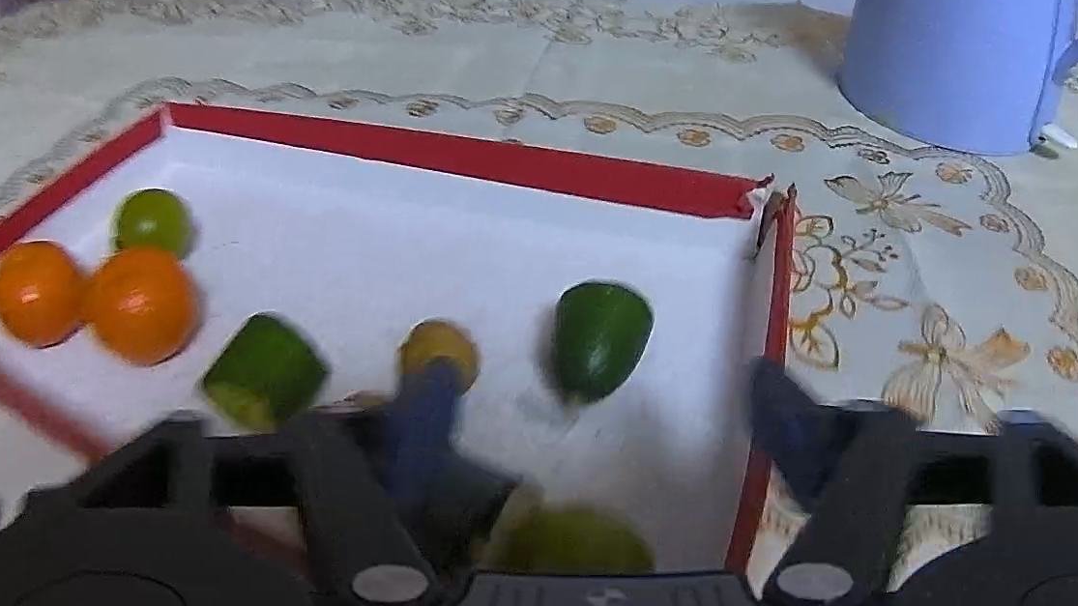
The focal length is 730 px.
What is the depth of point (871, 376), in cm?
24.2
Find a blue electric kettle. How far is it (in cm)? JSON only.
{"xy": [961, 41], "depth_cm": 37.9}
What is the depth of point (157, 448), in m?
0.076
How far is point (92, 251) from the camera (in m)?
0.273
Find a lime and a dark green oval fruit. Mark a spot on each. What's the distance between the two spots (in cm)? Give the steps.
Lime: at (151, 219), depth ≈ 25.2 cm
Dark green oval fruit: at (601, 329), depth ≈ 22.1 cm
Difference in the image plane ≈ 18.4 cm
Depth difference = 25.2 - 22.1 = 3.1 cm
Straight-line distance = √(difference in the image plane² + depth difference²) = √(18.4² + 3.1²) = 18.7 cm
